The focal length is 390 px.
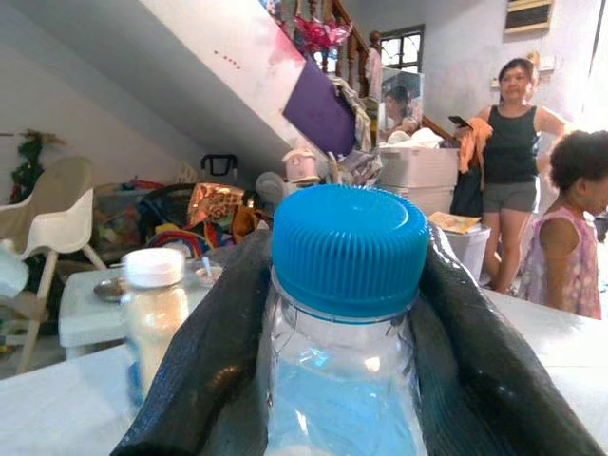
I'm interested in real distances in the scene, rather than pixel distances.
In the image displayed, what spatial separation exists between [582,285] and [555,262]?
0.085 m

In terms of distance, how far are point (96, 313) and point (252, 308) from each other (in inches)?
45.81

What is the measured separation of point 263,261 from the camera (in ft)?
0.252

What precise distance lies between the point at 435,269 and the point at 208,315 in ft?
0.139

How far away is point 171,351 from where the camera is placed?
0.203ft

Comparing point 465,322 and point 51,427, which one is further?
point 51,427

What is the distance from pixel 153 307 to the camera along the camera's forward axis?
26.3 cm

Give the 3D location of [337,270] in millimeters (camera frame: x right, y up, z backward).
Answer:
(5, -8, -63)

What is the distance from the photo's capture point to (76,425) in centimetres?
29.6

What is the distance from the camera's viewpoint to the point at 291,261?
67 millimetres

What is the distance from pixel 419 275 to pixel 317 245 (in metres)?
0.021

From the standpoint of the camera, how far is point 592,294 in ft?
3.328

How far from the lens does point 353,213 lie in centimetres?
7.0

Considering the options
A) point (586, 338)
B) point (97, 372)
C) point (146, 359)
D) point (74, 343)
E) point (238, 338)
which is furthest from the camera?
point (74, 343)

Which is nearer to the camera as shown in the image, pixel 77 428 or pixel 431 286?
pixel 431 286

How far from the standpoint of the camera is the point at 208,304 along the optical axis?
0.067m

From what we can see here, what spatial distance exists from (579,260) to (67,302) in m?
1.420

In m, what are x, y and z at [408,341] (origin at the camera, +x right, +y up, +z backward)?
(0.021, -0.023, -0.076)

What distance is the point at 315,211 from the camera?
2.76 inches

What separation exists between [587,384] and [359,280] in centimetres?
45.7

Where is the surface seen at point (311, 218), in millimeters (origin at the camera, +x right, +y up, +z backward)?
(1, 1, -67)

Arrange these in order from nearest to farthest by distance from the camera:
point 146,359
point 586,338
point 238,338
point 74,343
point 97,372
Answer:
point 238,338, point 146,359, point 97,372, point 586,338, point 74,343

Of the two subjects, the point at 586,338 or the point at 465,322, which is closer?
the point at 465,322
